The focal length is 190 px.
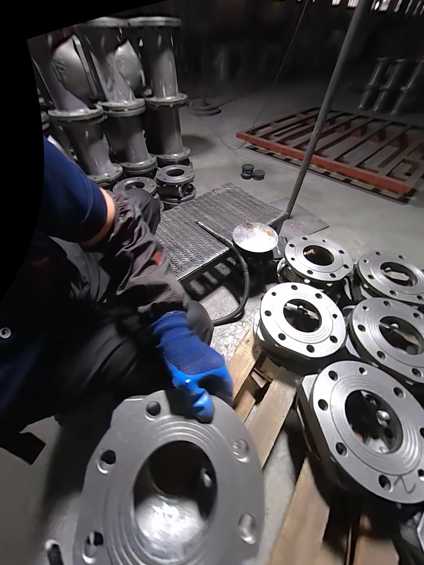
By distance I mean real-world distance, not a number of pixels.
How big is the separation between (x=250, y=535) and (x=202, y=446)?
99 millimetres

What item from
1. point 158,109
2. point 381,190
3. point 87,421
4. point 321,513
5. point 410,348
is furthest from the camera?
point 381,190

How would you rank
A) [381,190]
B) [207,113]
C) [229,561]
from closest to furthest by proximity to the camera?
[229,561]
[381,190]
[207,113]

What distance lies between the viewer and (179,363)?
23.6 centimetres

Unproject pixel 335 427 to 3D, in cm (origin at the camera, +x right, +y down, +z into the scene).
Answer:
(23.6, 27.8, 36.0)

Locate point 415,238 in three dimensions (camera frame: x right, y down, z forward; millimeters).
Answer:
(1087, -233, 1008)

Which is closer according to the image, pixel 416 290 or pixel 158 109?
pixel 416 290

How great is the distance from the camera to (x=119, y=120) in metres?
0.864

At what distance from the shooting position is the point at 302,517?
1.207 feet

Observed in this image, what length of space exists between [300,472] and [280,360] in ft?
0.751

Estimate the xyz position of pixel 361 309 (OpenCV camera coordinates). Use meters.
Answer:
(0.408, 0.074, 0.514)

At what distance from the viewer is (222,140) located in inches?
70.53

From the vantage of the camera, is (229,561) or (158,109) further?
(158,109)

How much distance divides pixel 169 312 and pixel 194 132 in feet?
8.127

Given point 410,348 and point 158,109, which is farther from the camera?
point 158,109

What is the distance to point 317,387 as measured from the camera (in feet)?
1.324

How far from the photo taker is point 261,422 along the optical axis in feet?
1.516

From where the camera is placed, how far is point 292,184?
1.340 meters

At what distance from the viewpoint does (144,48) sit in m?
0.748

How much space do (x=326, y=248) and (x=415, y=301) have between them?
0.889ft

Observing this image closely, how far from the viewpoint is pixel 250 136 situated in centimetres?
150.9

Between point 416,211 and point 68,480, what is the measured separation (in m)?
1.950

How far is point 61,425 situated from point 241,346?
23.00 inches
